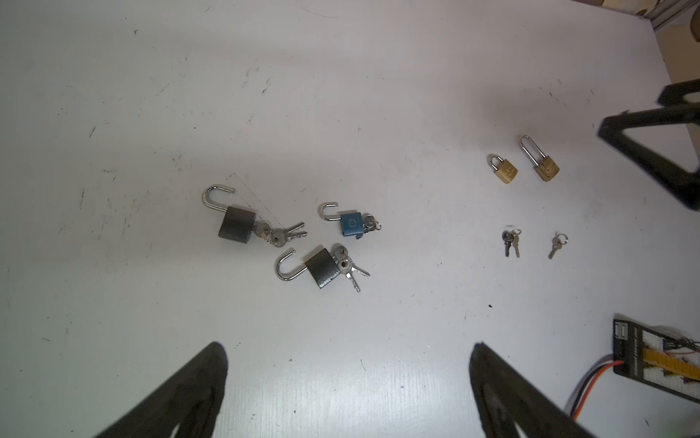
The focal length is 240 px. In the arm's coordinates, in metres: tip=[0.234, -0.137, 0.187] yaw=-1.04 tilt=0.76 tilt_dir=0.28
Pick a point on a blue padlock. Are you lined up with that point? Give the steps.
Blue padlock: pixel (352, 224)
Spot straight below the gripper: (307, 315)
Offset right in the image ≈ 0.047 m
Offset up in the image ≈ 0.093 m
Image right, in the arm's axes = (cos(yaw), sin(yaw)) = (cos(-1.04), sin(-1.04)) = (0.506, -0.862)
Image up, in the arm's axes = (-sin(yaw), cos(yaw)) = (0.862, 0.506)
Move = offset right × image right + offset up × image up = 0.047 × (0.506, -0.862) + 0.093 × (0.862, 0.506) = (0.104, 0.007) m
Target = tip + move = (0.234, -0.137) + (0.104, 0.007) = (0.338, -0.130) m
Distance to move = √(0.104² + 0.007²) = 0.104 m
Lined up (within 0.02 m)? 0.104 ≥ 0.02, so no
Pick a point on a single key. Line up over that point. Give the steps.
Single key: pixel (556, 244)
Spot straight below the gripper: (307, 315)
Offset right in the image ≈ 0.348 m
Offset up in the image ≈ 0.082 m
Image right, in the arm's axes = (cos(yaw), sin(yaw)) = (cos(-1.04), sin(-1.04)) = (0.506, -0.862)
Image up, in the arm's axes = (-sin(yaw), cos(yaw)) = (0.862, 0.506)
Move = offset right × image right + offset up × image up = 0.348 × (0.506, -0.862) + 0.082 × (0.862, 0.506) = (0.247, -0.258) m
Target = tip + move = (0.234, -0.137) + (0.247, -0.258) = (0.481, -0.395) m
Distance to move = √(0.247² + (-0.258)²) = 0.357 m
Already lined up (within 0.02 m)? 0.357 ≥ 0.02, so no
